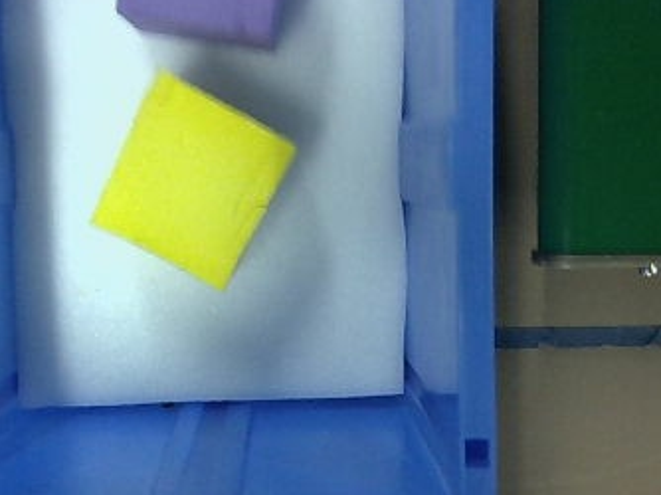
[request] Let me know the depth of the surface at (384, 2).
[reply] roughly 39.3cm
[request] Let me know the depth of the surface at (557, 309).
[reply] roughly 43.9cm
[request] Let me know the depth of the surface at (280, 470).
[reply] roughly 33.6cm
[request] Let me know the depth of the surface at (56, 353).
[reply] roughly 39.8cm
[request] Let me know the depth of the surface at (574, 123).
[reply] roughly 36.4cm
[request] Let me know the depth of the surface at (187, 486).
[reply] roughly 31.6cm
